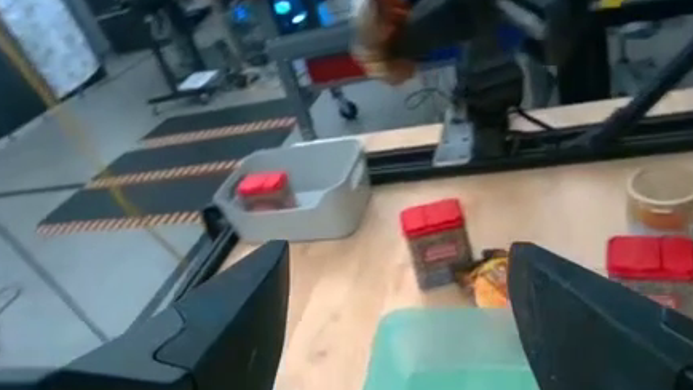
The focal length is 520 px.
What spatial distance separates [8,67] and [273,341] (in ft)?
20.43

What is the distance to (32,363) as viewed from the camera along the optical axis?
2097mm

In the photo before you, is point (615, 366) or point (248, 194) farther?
point (248, 194)

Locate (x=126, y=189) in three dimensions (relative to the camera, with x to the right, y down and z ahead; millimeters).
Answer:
(-1401, -37, 3326)

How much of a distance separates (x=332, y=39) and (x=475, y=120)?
1745 mm

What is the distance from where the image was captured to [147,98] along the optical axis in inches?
195.80

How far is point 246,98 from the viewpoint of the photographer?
4.18m

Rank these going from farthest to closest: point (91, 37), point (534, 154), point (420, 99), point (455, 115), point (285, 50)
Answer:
point (91, 37)
point (420, 99)
point (285, 50)
point (455, 115)
point (534, 154)

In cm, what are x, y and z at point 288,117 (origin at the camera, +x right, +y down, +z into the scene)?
(-39.7, -53.0, 353.6)

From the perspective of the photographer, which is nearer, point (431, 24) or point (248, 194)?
point (431, 24)

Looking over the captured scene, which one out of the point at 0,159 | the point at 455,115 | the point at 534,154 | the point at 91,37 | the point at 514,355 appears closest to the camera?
the point at 514,355

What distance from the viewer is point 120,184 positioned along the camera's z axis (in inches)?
135.17

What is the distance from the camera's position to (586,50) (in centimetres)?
100.2

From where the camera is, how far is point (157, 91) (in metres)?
5.04

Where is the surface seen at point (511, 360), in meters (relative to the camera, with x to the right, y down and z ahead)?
(0.144, 0.143, 0.450)

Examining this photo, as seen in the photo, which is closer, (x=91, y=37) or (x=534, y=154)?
(x=534, y=154)

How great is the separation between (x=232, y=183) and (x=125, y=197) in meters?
2.77

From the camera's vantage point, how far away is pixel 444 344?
455 mm

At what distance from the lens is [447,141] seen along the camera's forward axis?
78.0 cm

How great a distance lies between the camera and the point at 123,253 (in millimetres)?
2648

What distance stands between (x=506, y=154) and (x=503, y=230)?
5.82 inches

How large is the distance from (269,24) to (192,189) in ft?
3.57

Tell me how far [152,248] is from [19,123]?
366.3 cm
